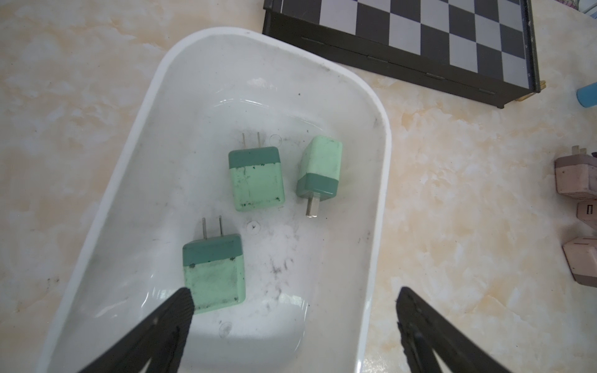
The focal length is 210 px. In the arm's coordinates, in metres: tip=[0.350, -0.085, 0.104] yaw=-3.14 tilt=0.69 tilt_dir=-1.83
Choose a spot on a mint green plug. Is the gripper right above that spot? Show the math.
Mint green plug: at (322, 156)
Spot straight below the gripper: (274, 265)
Offset right in the picture ≈ 0.030 m
Offset up in the picture ≈ 0.082 m
Picture right, in the arm's axes = (cos(yaw), sin(yaw)) = (cos(-3.14), sin(-3.14)) = (-1.000, -0.002)
Picture up, in the arm's axes = (-sin(yaw), cos(yaw)) = (0.002, -1.000)
Move = offset right × picture right + offset up × picture up = 0.030 × (-1.000, -0.002) + 0.082 × (0.002, -1.000) = (-0.030, -0.082) m
Goal = tip + move = (0.350, -0.085) + (-0.030, -0.082) = (0.320, -0.167) m
Distance to move = √((-0.030)² + (-0.082)²) = 0.087 m
Lined up (within 0.02 m)? 0.087 ≥ 0.02, so no
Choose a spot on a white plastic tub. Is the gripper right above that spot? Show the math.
White plastic tub: at (235, 83)
Spot straight below the gripper: (274, 265)
Offset right in the picture ≈ -0.040 m
Offset up in the picture ≈ 0.147 m
Picture right, in the arm's axes = (cos(yaw), sin(yaw)) = (cos(-3.14), sin(-3.14)) = (-1.000, -0.002)
Picture up, in the arm's axes = (-sin(yaw), cos(yaw)) = (0.002, -1.000)
Move = offset right × picture right + offset up × picture up = -0.040 × (-1.000, -0.002) + 0.147 × (0.002, -1.000) = (0.040, -0.147) m
Goal = tip + move = (0.350, -0.085) + (0.040, -0.147) = (0.390, -0.232) m
Distance to move = √(0.040² + (-0.147)²) = 0.152 m
Lined up (within 0.02 m)? 0.152 ≥ 0.02, so no
